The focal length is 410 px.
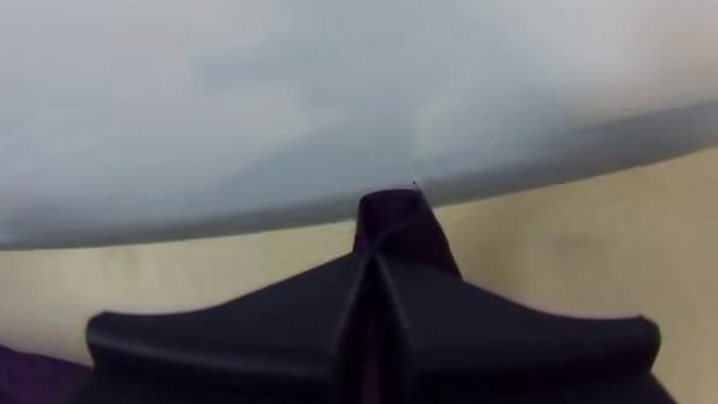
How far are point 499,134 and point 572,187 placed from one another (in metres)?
0.06

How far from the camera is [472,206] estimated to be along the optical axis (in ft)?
0.78

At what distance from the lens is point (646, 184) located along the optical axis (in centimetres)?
21.5

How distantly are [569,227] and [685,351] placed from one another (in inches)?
4.34

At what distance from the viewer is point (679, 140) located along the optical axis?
0.990 ft

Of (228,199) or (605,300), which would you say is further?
(228,199)

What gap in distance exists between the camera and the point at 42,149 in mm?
226

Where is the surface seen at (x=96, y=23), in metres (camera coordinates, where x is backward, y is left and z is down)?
(-0.155, 0.130, -0.082)

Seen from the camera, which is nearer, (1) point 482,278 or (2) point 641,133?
(1) point 482,278

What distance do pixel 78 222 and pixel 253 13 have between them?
0.27 meters

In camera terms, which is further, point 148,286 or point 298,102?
point 148,286

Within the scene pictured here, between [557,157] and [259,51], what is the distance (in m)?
0.23

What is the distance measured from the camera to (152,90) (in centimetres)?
19.9

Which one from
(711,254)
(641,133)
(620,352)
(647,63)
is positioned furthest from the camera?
(641,133)

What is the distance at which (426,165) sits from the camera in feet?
0.94

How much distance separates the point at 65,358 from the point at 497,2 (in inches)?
14.64

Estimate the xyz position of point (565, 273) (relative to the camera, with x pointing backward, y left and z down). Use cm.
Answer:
(-20.6, -11.5, 4.3)

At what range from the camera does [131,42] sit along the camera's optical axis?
0.556 feet

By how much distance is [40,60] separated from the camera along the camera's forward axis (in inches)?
6.47

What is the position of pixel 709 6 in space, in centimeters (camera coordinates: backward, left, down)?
(-16.9, -23.1, -12.0)

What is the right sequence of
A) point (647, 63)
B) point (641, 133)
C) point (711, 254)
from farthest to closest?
point (641, 133)
point (647, 63)
point (711, 254)

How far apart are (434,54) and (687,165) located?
19.5 centimetres

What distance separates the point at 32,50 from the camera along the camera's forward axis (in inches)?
6.22
